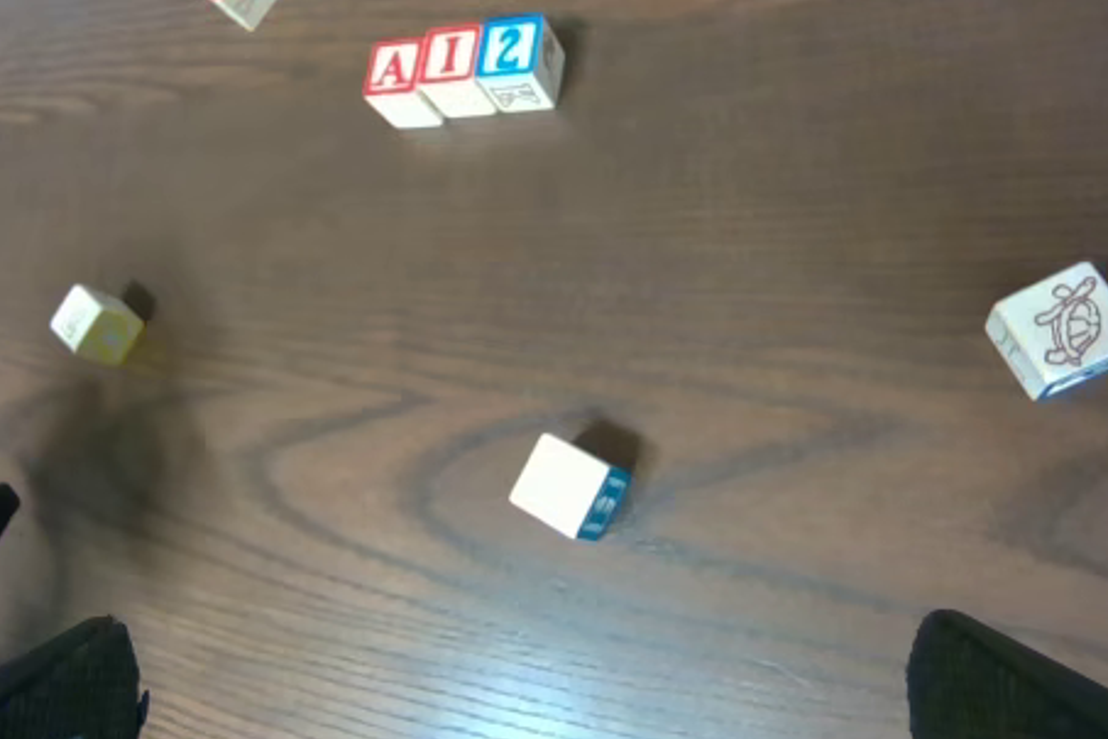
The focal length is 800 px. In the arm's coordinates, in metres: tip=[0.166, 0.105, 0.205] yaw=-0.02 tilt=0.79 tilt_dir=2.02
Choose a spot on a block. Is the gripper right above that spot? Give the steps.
Block: pixel (1065, 331)
Where the gripper would land: (759, 625)
Offset right in the image: about 0.101 m
Offset up in the image: about 0.090 m
Image right, in the arm's axes = (cos(yaw), sin(yaw)) = (cos(-0.02), sin(-0.02)) = (1.000, -0.020)
Image up, in the arm's axes = (-sin(yaw), cos(yaw)) = (0.020, 1.000)
Move = offset right * image right + offset up * image up = 0.101 * (1.000, -0.020) + 0.090 * (0.020, 1.000) = (0.103, 0.088) m
Target = tip + move = (0.166, 0.105) + (0.103, 0.088) = (0.269, 0.193) m
Length of the move = sqrt(0.103^2 + 0.088^2) = 0.135 m
Lined up (within 0.02 m)? 0.135 >= 0.02, so no
